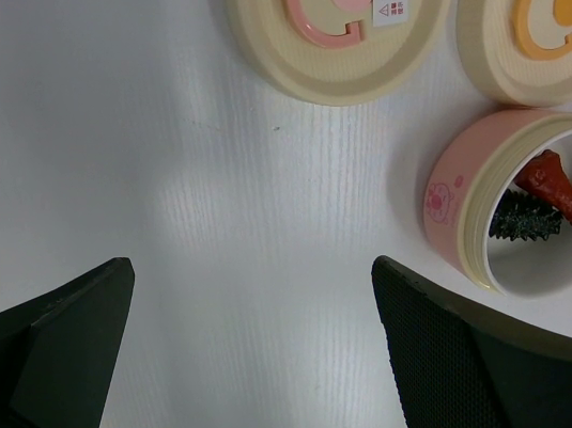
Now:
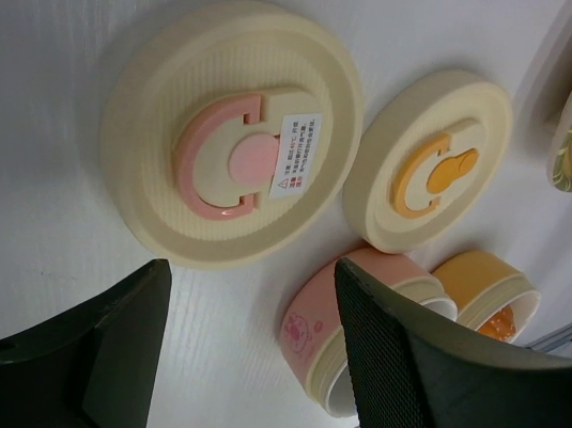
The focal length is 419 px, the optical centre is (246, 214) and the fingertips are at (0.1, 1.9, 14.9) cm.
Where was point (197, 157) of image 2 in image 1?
out of view
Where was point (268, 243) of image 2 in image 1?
[384, 80]
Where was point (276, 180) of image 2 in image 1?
[376, 6]
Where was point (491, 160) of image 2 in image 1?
out of view
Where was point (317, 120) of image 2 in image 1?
out of view
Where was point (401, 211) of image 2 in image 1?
[530, 51]
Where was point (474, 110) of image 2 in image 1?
out of view
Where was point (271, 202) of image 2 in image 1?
[376, 31]
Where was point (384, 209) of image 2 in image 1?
[508, 52]
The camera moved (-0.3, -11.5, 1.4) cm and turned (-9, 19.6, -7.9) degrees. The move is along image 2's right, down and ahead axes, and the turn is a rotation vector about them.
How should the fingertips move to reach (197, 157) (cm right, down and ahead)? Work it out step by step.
Same point in image 1: out of view, so can't triangulate
Depth: about 15.9 cm
Right of the camera = (x - centre x) * depth / focal length = (197 - 246) * 15.9 / 419 = -1.9 cm
Down from the camera = (y - centre y) * depth / focal length = (157 - 214) * 15.9 / 419 = -2.2 cm
Offset = (right, down, depth) - fingertips = (-1.9, -2.2, 15.9) - (0.1, 1.9, 14.9) = (-2.0, -4.1, 1.0) cm
If I closed now, would that point be between the fingertips? no
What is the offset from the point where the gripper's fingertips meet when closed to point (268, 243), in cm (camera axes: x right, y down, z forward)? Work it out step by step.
Same point in image 1: (384, 80)
Lens distortion: small
With the camera's turn undone = (384, 80) rotated by (9, -19.6, 7.9) degrees = (261, 24)
Shift in y = 24 - 243 = -219 px
Pixels from centre = 24 - 214 = -190 px
Depth = (focal length * move down - pixels from centre * move ahead) / shift = (419 * (-11.5) - (-190) * 1.4) / (-219) = (-4818.5 - (-266)) / (-219) = -4552.5 / (-219) = 20.8 cm
Right of the camera = (x - centre x) * depth / focal length = (268 - 246) * 20.8 / 419 = 1.1 cm
Down from the camera = (y - centre y) * depth / focal length = (243 - 214) * 20.8 / 419 = 1.4 cm
Offset = (right, down, depth) - fingertips = (1.1, 1.4, 20.8) - (0.1, 1.9, 14.9) = (1.0, -0.5, 5.9) cm
If I closed now, would that point be between the fingertips? no
